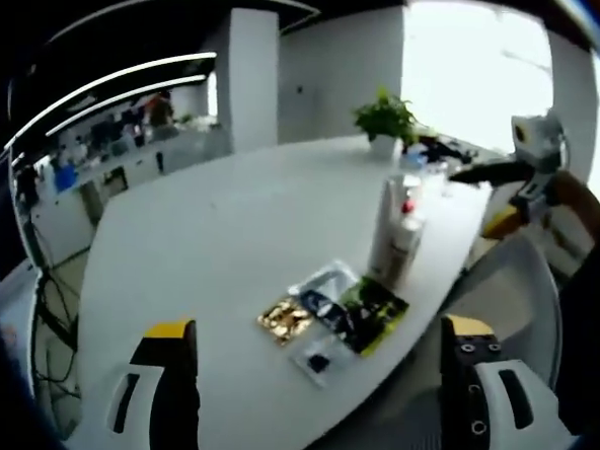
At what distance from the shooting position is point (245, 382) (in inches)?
7.94

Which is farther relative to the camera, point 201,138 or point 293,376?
point 201,138

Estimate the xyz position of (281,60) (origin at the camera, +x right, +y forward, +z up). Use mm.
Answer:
(-324, 2613, 2547)

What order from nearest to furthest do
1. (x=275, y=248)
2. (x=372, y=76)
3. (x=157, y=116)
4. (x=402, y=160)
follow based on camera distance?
(x=275, y=248)
(x=402, y=160)
(x=372, y=76)
(x=157, y=116)

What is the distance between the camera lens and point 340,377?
206 mm

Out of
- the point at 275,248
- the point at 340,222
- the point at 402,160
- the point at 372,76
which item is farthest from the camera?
the point at 372,76

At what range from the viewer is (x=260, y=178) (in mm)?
764

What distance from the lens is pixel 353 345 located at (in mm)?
241

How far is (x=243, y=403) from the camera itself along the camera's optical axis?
0.177 m

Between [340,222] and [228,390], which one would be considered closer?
[228,390]

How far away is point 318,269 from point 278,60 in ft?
11.538

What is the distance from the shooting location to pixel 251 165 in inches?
36.45

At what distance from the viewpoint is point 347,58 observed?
203.9cm

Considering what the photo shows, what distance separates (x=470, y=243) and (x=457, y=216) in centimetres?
14.2

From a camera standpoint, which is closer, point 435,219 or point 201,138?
point 435,219

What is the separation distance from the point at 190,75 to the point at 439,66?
518.0 cm

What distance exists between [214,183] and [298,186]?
0.326m

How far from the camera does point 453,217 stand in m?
0.513

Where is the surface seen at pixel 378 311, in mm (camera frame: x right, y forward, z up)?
(114, 281, -126)

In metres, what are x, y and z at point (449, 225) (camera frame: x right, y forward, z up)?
(0.397, 0.475, 0.001)

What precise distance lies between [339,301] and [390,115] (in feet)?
3.127

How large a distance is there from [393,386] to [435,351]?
0.083 meters

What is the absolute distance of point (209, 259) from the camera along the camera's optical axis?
0.396 meters
